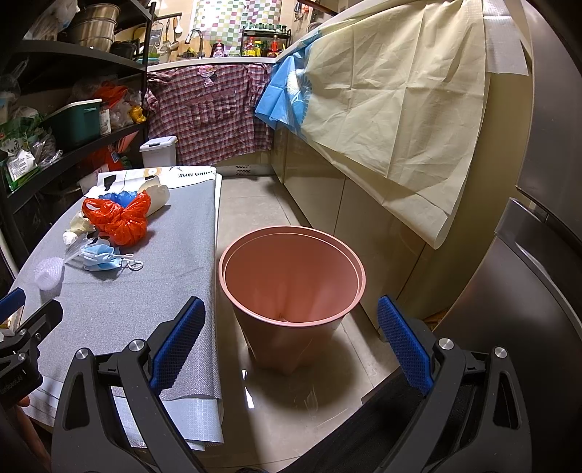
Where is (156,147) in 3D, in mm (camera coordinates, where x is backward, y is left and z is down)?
(-939, 695, -474)

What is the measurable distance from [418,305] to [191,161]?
1.389 meters

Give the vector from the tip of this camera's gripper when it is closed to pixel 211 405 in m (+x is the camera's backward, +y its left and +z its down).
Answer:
(-0.012, 0.068, 0.104)

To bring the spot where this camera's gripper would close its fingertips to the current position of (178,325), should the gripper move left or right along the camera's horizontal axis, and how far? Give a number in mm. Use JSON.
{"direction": "left", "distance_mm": 49}

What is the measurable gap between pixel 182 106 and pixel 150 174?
31.63 inches

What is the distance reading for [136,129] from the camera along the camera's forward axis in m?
0.918

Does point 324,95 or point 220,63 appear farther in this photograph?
point 220,63

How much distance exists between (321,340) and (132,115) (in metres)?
1.454

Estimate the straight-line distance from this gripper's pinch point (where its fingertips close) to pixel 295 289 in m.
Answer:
0.421

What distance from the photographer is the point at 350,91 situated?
1.325 feet

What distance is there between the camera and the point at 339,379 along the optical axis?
1.476 ft

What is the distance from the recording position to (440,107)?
0.656 feet

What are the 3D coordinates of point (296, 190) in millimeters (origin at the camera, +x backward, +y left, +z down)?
(-961, -25, -211)

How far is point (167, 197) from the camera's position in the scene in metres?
0.431

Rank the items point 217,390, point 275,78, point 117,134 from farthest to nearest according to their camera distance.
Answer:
1. point 275,78
2. point 117,134
3. point 217,390

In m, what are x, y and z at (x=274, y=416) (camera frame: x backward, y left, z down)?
(-0.368, 0.035, 0.383)

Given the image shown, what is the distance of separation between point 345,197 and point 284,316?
358 millimetres

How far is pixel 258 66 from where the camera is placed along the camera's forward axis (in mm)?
1036

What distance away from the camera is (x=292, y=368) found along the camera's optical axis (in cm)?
42.4

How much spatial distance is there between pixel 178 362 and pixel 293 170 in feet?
3.209

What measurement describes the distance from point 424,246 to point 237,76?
1.330m

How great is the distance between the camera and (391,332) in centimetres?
9.0

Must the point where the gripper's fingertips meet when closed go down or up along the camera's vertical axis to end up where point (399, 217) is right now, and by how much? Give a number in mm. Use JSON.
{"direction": "up", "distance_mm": 69}

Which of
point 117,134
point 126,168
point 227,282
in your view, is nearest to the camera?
point 227,282

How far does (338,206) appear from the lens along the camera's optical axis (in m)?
0.603

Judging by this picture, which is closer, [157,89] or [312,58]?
[312,58]

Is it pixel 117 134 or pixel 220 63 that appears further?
pixel 220 63
